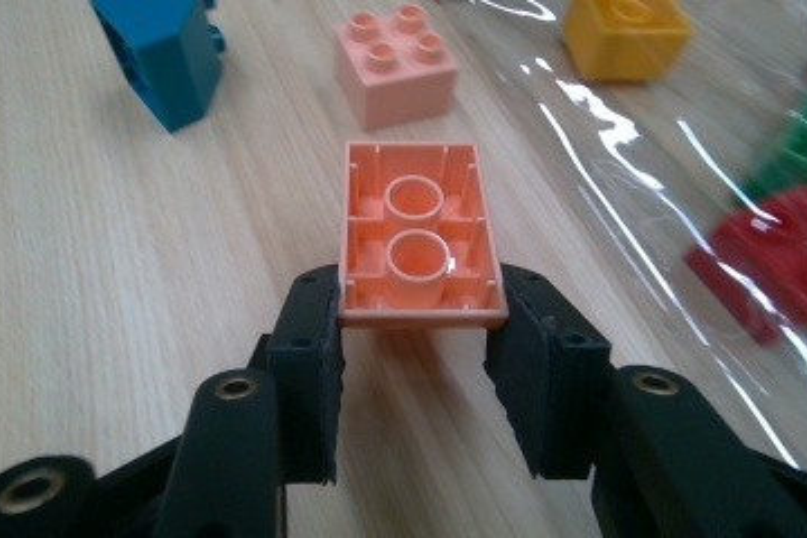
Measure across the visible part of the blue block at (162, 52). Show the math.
Physical span ~ 3.4 cm
Endpoints: (122, 71), (214, 29)
Apparent span = sqrt((214 - 122)**2 + (71 - 29)**2) = 101 px
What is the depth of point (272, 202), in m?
0.146
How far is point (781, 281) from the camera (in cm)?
11.9
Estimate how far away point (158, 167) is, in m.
0.151
